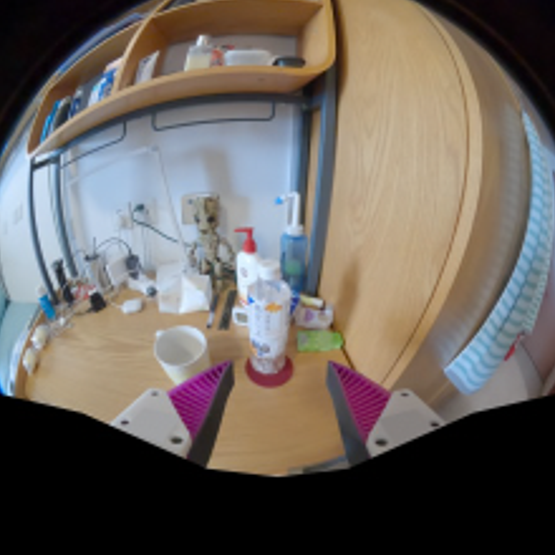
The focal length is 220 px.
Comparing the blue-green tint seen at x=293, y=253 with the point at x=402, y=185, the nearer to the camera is the point at x=402, y=185.
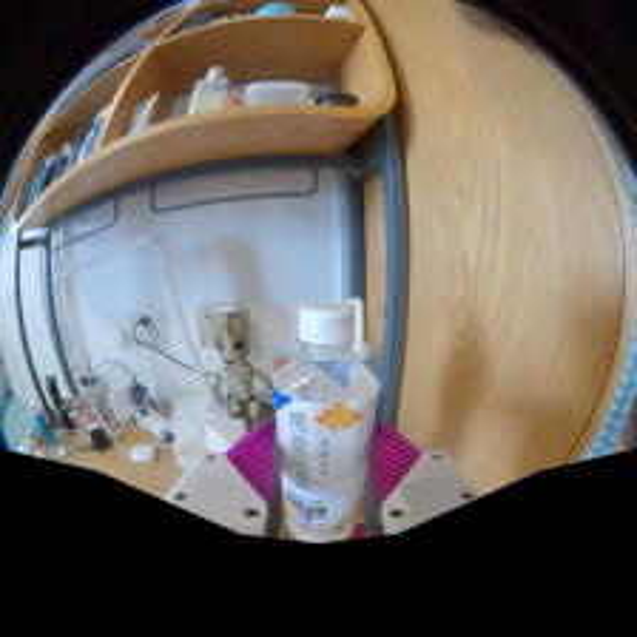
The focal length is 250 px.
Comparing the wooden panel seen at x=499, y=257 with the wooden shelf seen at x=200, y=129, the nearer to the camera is the wooden panel.
